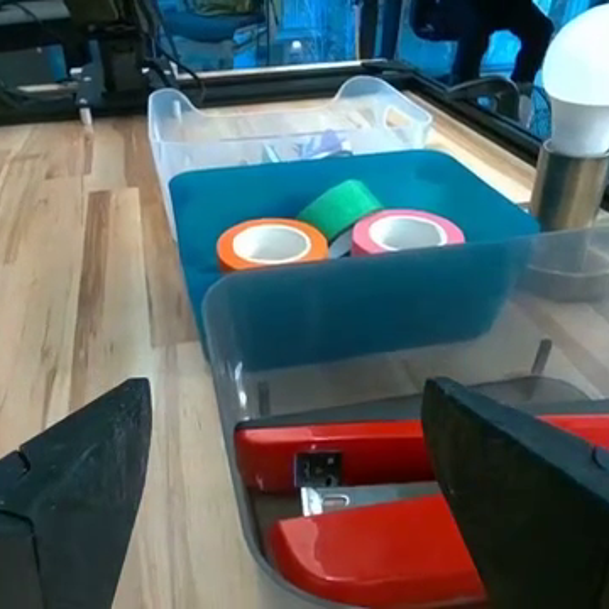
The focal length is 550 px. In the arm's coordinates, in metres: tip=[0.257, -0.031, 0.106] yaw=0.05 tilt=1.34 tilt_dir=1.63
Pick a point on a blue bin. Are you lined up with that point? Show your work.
Blue bin: at (423, 296)
Spot straight below the gripper: below the image
Error right in the image ≈ 0.074 m
Error up in the image ≈ 0.145 m
Image right, in the arm's axes = (cos(yaw), sin(yaw)) = (cos(0.05), sin(0.05)) = (0.999, 0.050)
Image up, in the arm's axes = (-sin(yaw), cos(yaw)) = (-0.050, 0.999)
Move = error right × image right + error up × image up = 0.074 × (0.999, 0.050) + 0.145 × (-0.050, 0.999) = (0.067, 0.149) m
New position = tip + move = (0.257, -0.031) + (0.067, 0.149) = (0.324, 0.118) m
Length of the move = √(0.067² + 0.149²) = 0.163 m
Lined up (within 0.02 m)? 0.163 ≥ 0.02, so no
